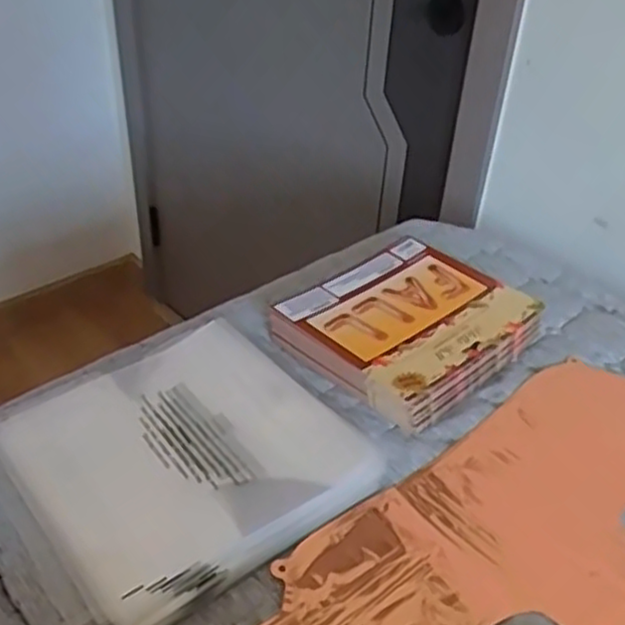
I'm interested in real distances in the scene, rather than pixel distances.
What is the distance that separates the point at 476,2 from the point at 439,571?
751 mm

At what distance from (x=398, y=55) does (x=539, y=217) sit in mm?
323

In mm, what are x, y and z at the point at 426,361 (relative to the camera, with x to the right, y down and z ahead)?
(95, 41, 612)

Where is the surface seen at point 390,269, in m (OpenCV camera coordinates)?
(0.076, -0.041, 0.721)

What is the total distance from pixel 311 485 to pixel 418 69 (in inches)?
29.63

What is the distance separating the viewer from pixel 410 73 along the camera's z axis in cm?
110.1

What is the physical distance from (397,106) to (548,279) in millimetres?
462

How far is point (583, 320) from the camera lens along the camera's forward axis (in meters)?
0.72

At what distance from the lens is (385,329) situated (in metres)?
0.65

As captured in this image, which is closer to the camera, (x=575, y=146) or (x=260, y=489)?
(x=260, y=489)

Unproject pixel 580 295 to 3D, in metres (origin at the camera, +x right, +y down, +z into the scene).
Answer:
(0.284, -0.017, 0.782)

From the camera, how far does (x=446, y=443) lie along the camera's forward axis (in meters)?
0.58

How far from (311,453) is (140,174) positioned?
4.715 ft

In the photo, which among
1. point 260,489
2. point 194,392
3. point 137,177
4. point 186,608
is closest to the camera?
point 186,608

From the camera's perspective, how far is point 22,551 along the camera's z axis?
47.6 centimetres

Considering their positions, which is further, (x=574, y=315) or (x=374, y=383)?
(x=574, y=315)

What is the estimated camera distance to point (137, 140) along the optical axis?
1842mm

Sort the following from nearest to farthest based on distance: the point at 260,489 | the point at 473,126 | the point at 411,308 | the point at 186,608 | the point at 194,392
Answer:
the point at 186,608 → the point at 260,489 → the point at 194,392 → the point at 411,308 → the point at 473,126

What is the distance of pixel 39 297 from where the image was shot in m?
1.65

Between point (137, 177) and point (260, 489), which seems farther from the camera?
point (137, 177)

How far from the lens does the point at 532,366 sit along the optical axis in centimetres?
66.2

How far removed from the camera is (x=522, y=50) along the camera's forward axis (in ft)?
3.09

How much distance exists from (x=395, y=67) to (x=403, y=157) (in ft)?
0.44
